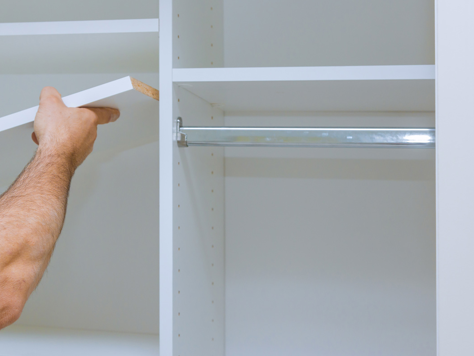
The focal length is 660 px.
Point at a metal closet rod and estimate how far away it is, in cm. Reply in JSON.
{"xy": [303, 136], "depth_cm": 105.8}
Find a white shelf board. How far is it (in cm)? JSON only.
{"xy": [14, 138], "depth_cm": 106.8}
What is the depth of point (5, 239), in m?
0.88
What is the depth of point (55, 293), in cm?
149.4
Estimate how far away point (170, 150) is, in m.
1.04
